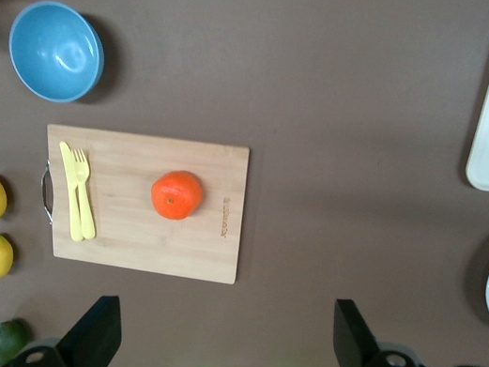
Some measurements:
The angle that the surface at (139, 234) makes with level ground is 1 deg.
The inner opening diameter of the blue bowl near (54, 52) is 0.124m.
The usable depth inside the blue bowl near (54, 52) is 0.038m.
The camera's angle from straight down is 16 deg.
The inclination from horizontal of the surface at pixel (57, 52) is 18 deg.
